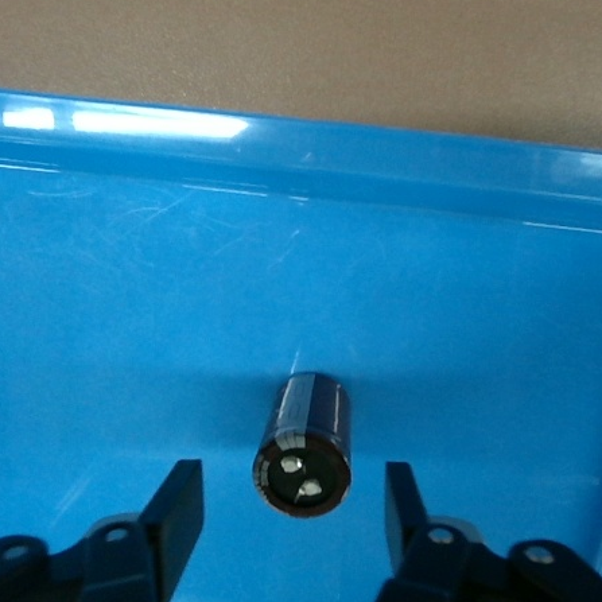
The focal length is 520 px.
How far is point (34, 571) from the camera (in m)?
0.104
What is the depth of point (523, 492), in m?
0.209
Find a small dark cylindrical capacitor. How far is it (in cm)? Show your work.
Pixel: (301, 472)
Edges: (261, 445), (349, 445)
Apparent size = 349 - 261 = 88 px
Real size ~ 2.6 cm
Distance = focal length * real size / apparent size = 520 * 2.6 / 88 = 15.4 cm
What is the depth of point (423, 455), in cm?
20.6
